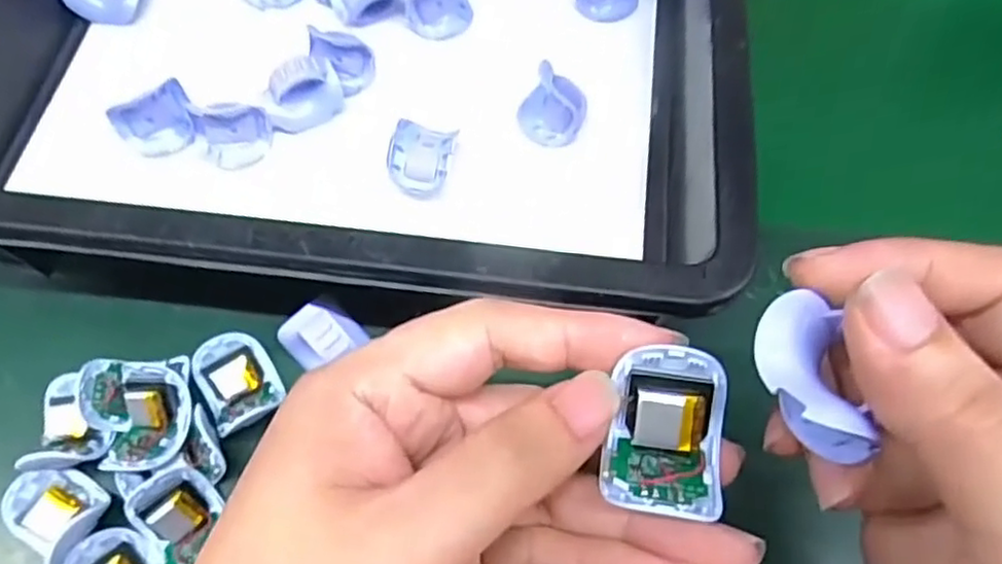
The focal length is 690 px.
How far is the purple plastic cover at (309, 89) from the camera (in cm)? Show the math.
Edges: (264, 106), (344, 106)
Physical size: about 4.0 cm
Size in the image = 344 - 264 = 80 px
Depth = focal length * physical size / size in the image = 690 * 4.0 / 80 = 34.5 cm
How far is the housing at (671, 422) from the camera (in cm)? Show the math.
Edges: (662, 344), (663, 516)
Physical size: about 4.4 cm
Size in the image = sqrt((663 - 662)^2 + (516 - 344)^2) = 172 px
Depth = focal length * physical size / size in the image = 690 * 4.4 / 172 = 17.7 cm
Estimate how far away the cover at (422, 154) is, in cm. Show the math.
Edges: (426, 127), (410, 195)
Physical size: about 3.3 cm
Size in the image = sqrt((426 - 410)^2 + (195 - 127)^2) = 70 px
Depth = focal length * physical size / size in the image = 690 * 3.3 / 70 = 32.5 cm
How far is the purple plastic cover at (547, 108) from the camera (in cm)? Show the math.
Edges: (568, 79), (537, 143)
Physical size: about 3.6 cm
Size in the image = sqrt((568 - 537)^2 + (143 - 79)^2) = 71 px
Depth = focal length * physical size / size in the image = 690 * 3.6 / 71 = 35.0 cm
